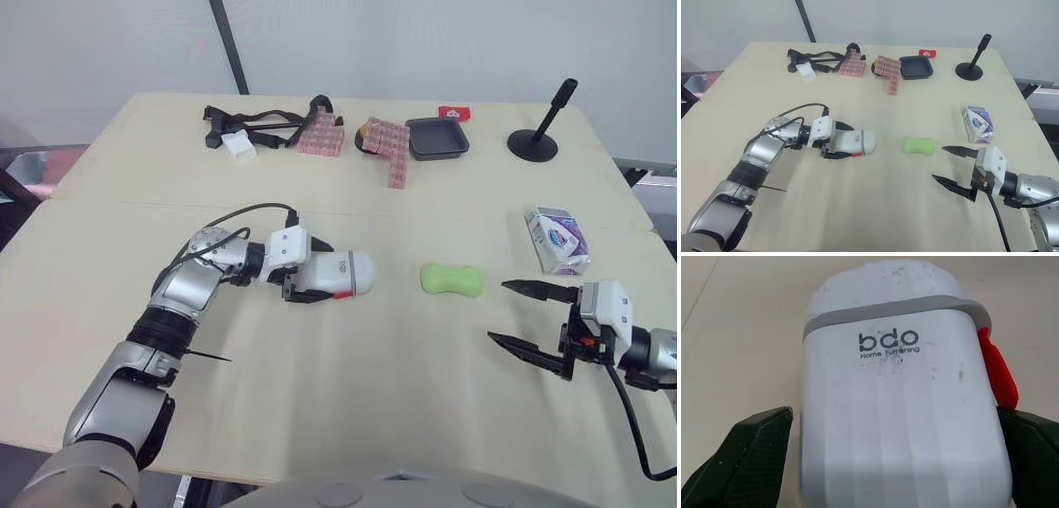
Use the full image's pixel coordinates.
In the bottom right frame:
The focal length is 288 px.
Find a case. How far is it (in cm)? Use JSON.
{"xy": [901, 445], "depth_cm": 7.3}
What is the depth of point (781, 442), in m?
0.092
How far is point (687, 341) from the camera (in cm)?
16.3
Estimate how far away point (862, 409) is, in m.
0.079
